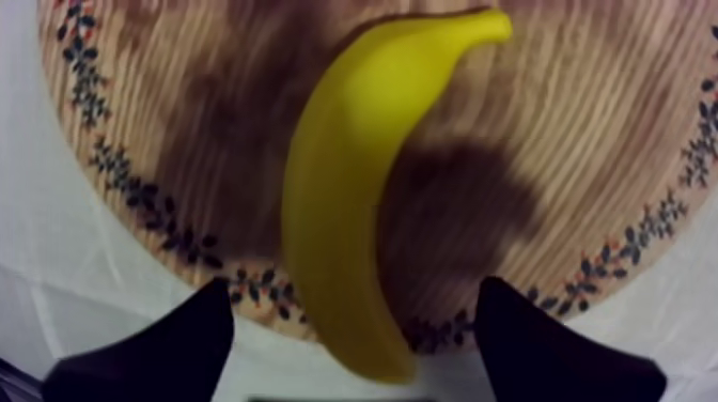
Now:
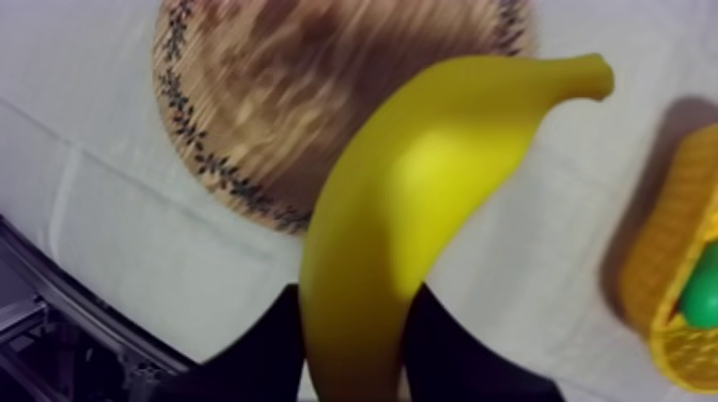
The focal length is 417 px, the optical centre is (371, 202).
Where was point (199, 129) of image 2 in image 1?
[199, 235]
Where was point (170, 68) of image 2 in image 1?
[100, 141]
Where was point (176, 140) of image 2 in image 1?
[169, 262]
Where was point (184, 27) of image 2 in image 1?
[91, 52]
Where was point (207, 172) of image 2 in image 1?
[247, 298]
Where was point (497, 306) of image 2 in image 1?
[694, 334]
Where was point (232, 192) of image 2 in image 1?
[303, 320]
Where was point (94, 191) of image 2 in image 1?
[88, 333]
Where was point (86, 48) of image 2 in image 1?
out of view
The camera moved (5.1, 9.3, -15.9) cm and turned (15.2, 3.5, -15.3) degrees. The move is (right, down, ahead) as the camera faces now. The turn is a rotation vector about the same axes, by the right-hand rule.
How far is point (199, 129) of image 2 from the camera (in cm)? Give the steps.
Match in image 1: (199, 235)
Lens distortion: too large to triangulate
Depth ≈ 31.1 cm
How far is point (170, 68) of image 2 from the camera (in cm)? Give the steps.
Match in image 1: (100, 141)
Lens distortion: too large to triangulate
Depth ≈ 30.3 cm
